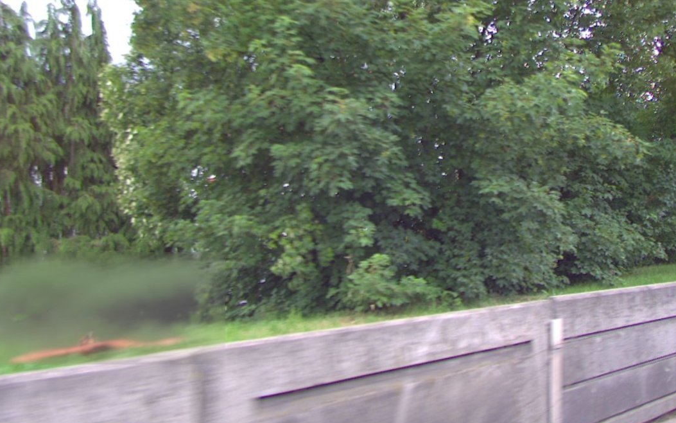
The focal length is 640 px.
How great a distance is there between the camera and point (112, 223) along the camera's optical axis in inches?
764

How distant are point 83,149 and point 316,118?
1361 centimetres

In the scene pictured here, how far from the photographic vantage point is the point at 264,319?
8575 mm

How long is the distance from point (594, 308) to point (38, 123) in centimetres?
1517

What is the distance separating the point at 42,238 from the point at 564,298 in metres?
14.3

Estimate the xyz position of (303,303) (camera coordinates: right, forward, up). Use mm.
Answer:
(-482, 9205, -1267)

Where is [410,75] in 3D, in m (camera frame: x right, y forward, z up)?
(0.93, 8.07, 1.65)

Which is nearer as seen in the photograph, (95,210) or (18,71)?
(18,71)

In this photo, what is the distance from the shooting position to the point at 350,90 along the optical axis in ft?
25.8

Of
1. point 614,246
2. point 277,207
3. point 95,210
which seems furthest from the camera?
point 95,210

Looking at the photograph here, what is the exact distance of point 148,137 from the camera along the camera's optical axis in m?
9.00

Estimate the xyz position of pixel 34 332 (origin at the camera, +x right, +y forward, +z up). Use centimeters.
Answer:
(-650, 1375, -249)

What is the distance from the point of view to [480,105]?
7.83 metres

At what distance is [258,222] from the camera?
806 cm

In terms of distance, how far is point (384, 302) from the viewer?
7.51m

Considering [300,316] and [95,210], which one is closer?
[300,316]

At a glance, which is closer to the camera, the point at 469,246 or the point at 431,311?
the point at 431,311

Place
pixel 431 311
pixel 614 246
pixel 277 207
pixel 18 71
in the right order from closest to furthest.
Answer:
pixel 431 311 < pixel 277 207 < pixel 614 246 < pixel 18 71

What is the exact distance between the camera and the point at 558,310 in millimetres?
8221

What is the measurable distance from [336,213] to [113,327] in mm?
9100

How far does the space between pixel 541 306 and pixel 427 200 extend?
6.91 ft

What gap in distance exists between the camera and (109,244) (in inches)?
738

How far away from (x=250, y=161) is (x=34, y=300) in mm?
7502
